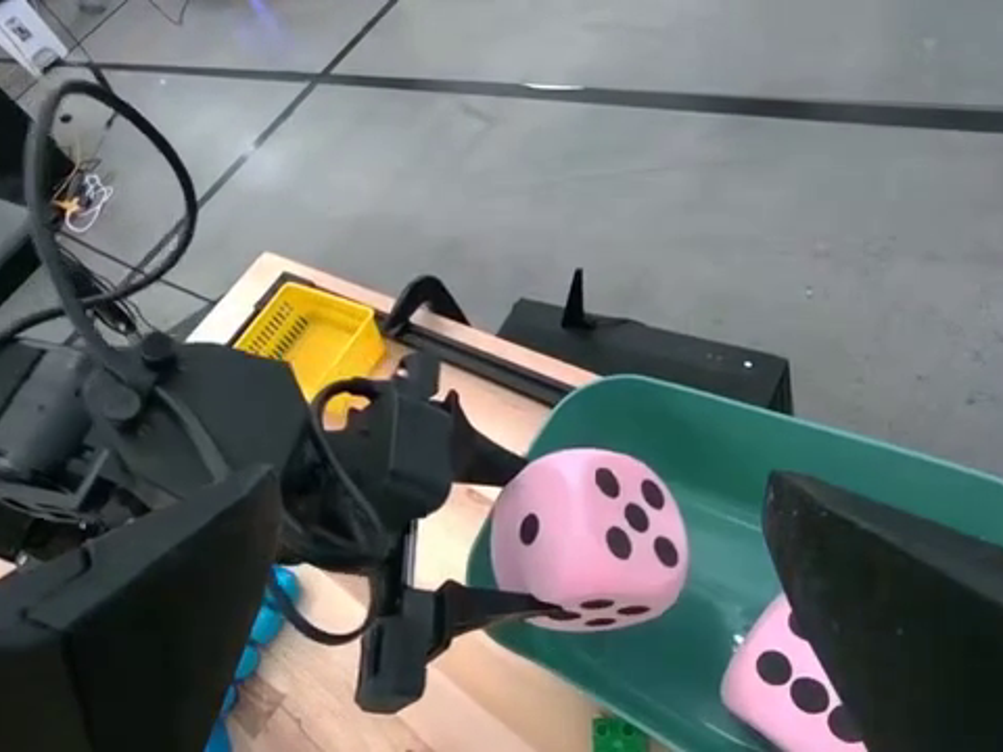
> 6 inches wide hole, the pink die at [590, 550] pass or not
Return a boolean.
True
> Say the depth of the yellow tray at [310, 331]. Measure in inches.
31 inches.
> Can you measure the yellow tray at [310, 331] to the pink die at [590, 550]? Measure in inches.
21 inches.
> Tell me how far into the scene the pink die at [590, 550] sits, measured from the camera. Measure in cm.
34 centimeters.
